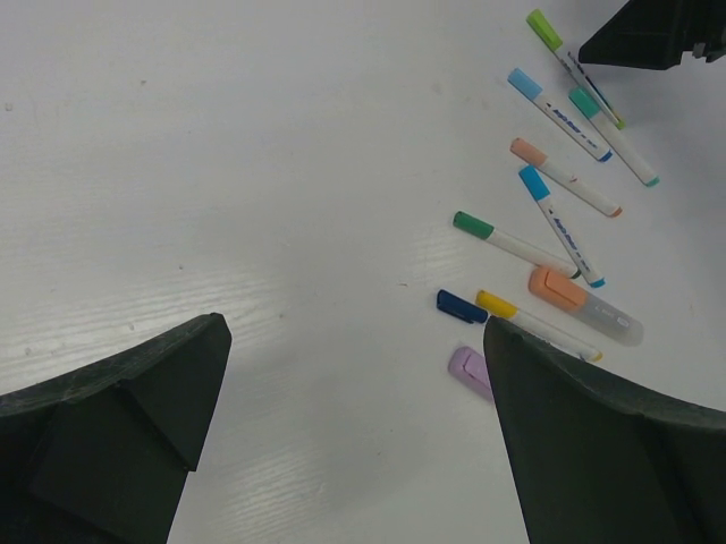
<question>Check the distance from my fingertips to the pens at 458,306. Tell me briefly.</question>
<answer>Measured from the fingertips, the pens at 458,306 is 0.193 meters away.</answer>
